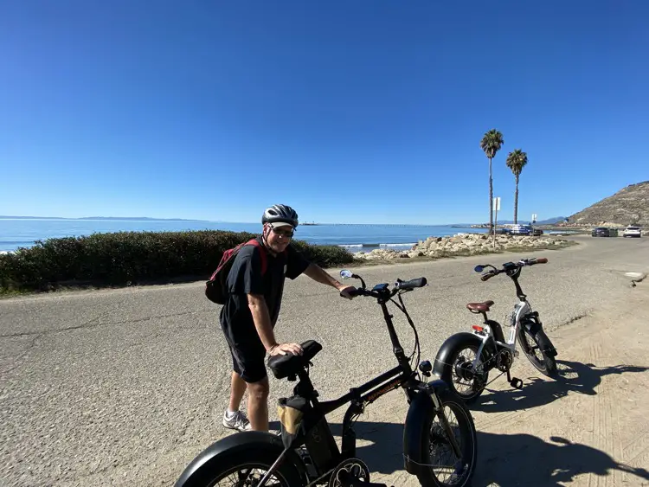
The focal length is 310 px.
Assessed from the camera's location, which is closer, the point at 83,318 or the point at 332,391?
the point at 332,391

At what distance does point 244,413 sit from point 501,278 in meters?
10.1

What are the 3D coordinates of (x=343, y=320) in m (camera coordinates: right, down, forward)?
(0.36, 1.47, 6.00)

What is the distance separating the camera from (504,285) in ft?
30.4

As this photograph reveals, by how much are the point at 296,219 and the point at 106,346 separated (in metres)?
4.21

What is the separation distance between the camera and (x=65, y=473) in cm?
233

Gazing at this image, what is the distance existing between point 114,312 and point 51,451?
4.15 m

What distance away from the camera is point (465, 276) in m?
10.7

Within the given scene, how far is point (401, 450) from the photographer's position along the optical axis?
103 inches

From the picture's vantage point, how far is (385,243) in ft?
161

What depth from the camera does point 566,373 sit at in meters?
3.94

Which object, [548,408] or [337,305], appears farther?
[337,305]

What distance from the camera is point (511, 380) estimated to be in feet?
11.4

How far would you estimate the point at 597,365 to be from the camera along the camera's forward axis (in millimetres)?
4156

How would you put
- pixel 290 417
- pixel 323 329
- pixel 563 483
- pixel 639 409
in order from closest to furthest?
pixel 290 417
pixel 563 483
pixel 639 409
pixel 323 329

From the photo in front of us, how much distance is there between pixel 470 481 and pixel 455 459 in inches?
6.1

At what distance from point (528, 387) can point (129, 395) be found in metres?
4.46

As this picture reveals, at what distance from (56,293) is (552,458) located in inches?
389

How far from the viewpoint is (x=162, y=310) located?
21.1 feet

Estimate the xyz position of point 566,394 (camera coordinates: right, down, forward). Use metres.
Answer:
(2.65, 1.66, 3.44)

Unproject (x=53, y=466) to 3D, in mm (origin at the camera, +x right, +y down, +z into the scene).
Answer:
(-2067, 1701, 2389)

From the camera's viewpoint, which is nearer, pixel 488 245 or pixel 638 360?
pixel 638 360

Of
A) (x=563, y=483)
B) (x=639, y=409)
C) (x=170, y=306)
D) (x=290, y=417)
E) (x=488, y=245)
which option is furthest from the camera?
(x=488, y=245)
